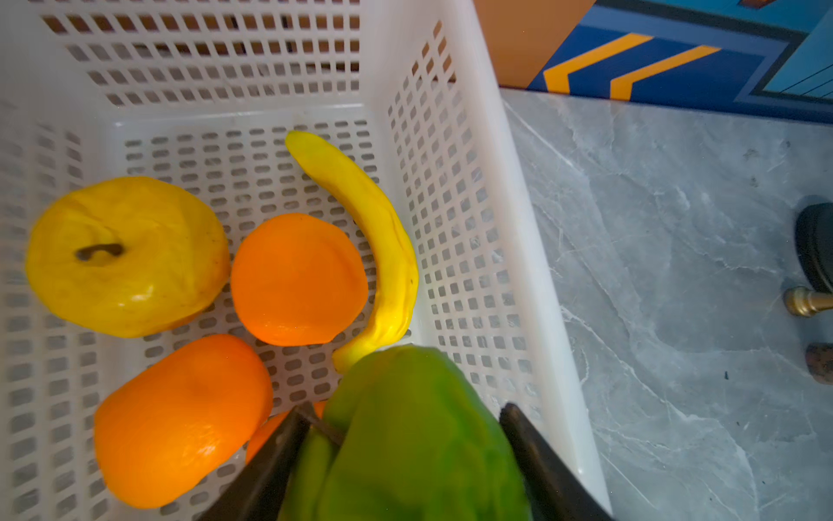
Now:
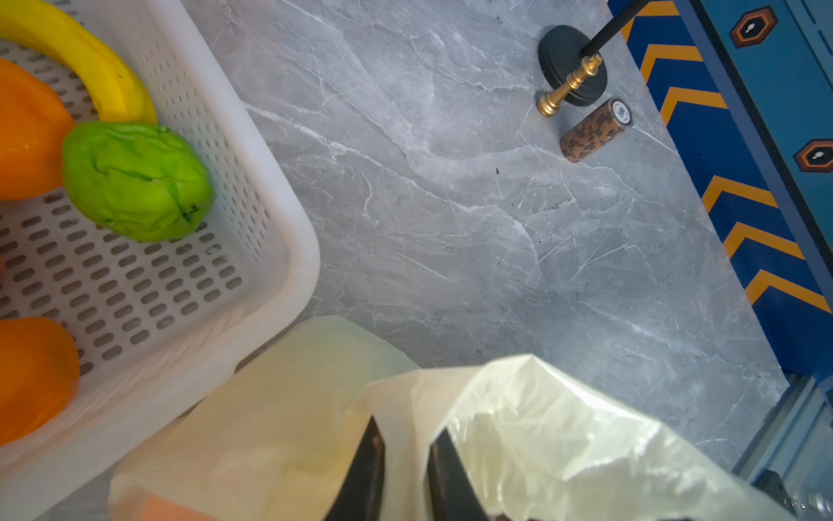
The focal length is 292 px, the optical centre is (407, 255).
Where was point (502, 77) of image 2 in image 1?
[748, 254]
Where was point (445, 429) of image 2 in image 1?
moved
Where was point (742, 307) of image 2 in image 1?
out of view
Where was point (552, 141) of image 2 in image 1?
[796, 347]
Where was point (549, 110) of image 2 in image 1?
[805, 311]
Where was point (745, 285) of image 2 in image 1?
out of view
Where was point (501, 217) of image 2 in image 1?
[722, 438]
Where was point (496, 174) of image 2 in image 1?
[724, 379]
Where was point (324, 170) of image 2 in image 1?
hidden
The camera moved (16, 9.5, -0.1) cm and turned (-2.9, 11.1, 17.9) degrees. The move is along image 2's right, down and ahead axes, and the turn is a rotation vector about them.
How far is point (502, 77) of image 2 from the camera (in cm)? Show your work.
In image 1: (748, 254)
Lens distortion: small, but non-square pixels can throw off triangulation
Depth ≈ 38.0 cm
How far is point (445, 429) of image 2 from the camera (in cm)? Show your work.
In image 1: it moved, so can't triangulate
Depth ≈ 8.1 cm
